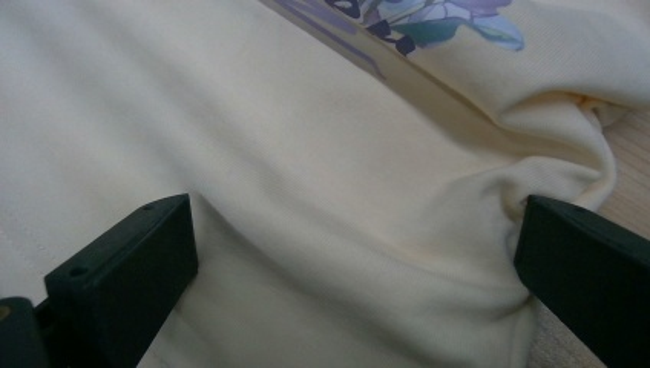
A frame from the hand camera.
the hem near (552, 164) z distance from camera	9.0cm
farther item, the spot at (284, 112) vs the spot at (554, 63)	the spot at (284, 112)
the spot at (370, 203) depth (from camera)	9.7cm
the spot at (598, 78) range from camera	8.4cm
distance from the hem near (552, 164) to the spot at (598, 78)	2.4cm
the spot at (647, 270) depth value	5.8cm
